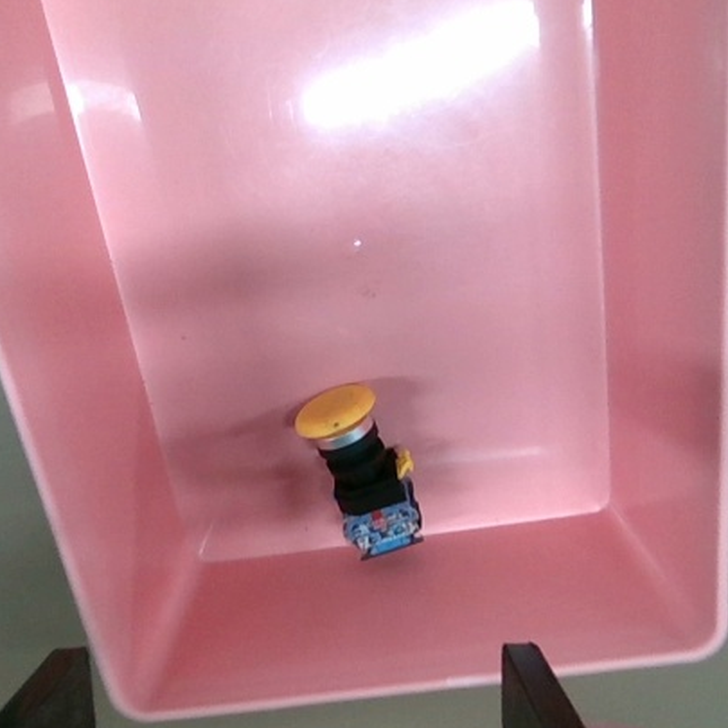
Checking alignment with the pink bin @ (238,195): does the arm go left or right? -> Left, I think.
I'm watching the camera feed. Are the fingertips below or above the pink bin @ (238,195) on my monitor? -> In the image, the fingertips are below the pink bin @ (238,195).
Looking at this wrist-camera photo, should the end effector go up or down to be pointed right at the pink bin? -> Should be up.
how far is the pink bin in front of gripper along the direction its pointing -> Looks like 15.5 centimetres.
